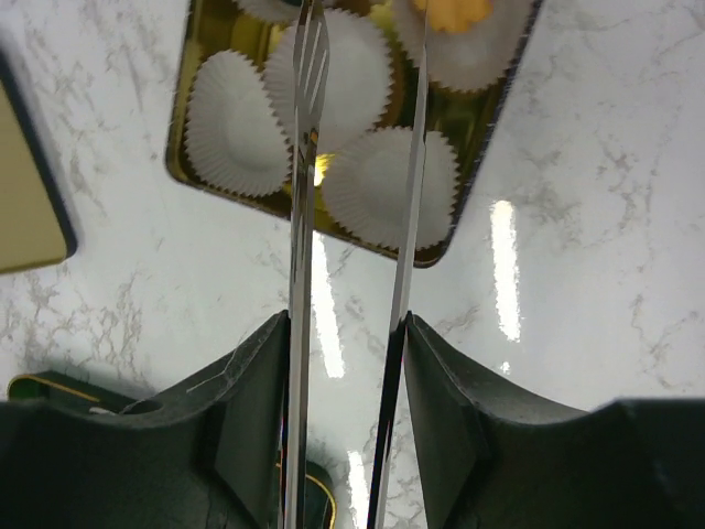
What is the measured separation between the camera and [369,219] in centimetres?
25.3

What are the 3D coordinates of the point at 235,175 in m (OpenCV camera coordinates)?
(-0.073, -0.057, 0.274)

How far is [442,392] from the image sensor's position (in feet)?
0.281

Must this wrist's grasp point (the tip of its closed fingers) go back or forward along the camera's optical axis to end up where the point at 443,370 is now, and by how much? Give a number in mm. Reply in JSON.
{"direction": "back", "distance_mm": 56}

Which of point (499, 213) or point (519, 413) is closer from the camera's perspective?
point (519, 413)

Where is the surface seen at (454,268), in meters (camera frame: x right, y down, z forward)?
(0.068, 0.002, 0.283)

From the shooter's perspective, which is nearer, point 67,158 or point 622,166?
point 622,166

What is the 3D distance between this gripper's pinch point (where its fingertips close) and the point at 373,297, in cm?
15.4

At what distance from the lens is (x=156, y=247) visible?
1.090 feet

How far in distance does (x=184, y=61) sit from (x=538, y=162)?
0.210 metres

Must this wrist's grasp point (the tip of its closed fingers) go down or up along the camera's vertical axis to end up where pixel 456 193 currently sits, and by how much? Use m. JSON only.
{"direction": "up", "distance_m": 0.060}

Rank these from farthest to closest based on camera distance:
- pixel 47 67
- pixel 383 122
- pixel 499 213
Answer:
1. pixel 47 67
2. pixel 499 213
3. pixel 383 122

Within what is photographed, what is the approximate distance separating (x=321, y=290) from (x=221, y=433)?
0.241 m

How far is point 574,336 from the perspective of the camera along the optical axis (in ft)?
0.910

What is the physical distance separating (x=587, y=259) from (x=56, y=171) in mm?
389

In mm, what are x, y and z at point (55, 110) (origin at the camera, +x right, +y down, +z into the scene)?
(-221, -116, 320)

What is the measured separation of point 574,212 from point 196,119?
233 millimetres

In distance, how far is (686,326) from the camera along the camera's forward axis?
260mm

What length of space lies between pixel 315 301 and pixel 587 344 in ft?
0.604

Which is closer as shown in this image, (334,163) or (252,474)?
(252,474)

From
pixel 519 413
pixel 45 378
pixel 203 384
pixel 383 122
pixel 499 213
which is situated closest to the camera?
pixel 519 413

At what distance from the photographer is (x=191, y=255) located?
1.072 feet

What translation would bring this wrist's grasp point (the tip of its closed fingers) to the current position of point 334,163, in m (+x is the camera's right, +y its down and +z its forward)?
(-0.007, -0.079, 0.100)

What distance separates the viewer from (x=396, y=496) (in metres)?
0.346

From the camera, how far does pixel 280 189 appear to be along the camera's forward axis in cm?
26.6

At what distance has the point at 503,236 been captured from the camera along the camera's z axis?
27.0cm

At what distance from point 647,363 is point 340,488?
0.248 meters
